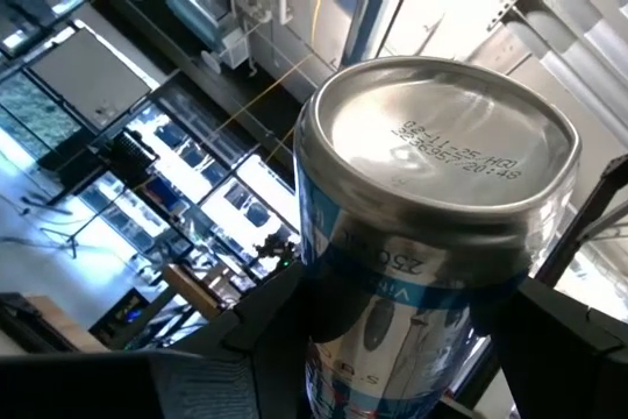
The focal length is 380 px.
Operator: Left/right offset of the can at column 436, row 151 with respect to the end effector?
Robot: 0.4 cm to the right.
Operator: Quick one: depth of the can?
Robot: It's about 7.4 cm away.
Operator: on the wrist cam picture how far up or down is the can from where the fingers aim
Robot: About 4.1 cm up.
